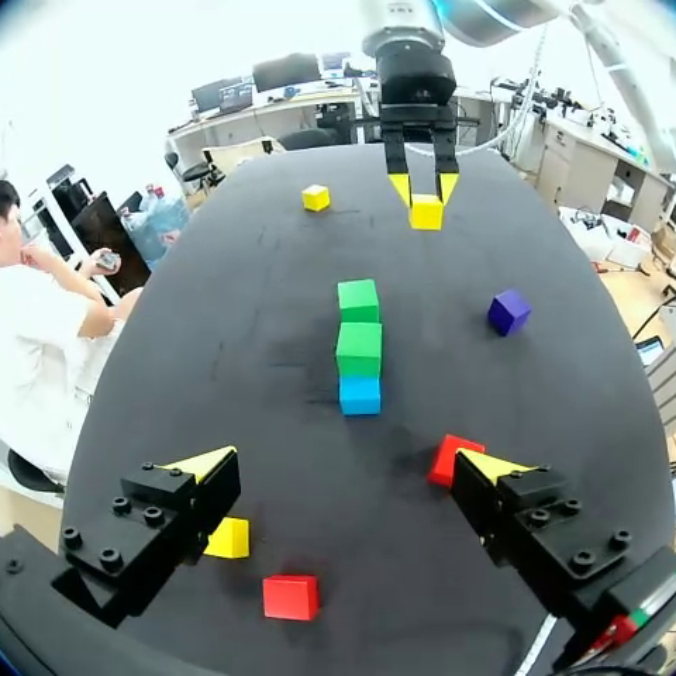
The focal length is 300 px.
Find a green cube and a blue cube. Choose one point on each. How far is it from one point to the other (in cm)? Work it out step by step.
Green cube: pixel (361, 337), depth ≈ 21.2 cm
Blue cube: pixel (361, 393), depth ≈ 21.8 cm
Gap in the image plane ≈ 4.2 cm
Depth gap = 21.8 - 21.2 = 0.6 cm
Total distance = √(gap in the image plane² + depth gap²) = √(4.2² + 0.6²) = 4.2 cm
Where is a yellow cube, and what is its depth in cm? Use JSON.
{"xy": [317, 197], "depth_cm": 41.7}
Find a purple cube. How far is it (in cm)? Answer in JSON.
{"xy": [507, 316], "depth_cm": 25.1}
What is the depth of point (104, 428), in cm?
24.5
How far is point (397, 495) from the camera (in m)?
0.198
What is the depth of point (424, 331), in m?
0.281
